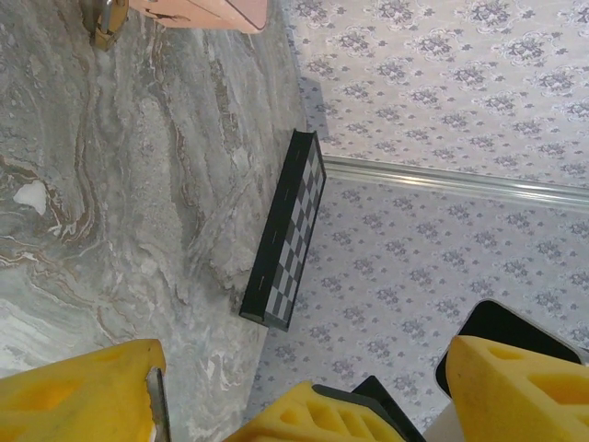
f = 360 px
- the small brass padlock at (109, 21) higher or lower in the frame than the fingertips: higher
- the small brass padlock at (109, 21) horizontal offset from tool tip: 12.0 cm to the left
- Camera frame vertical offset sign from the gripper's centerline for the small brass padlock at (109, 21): up
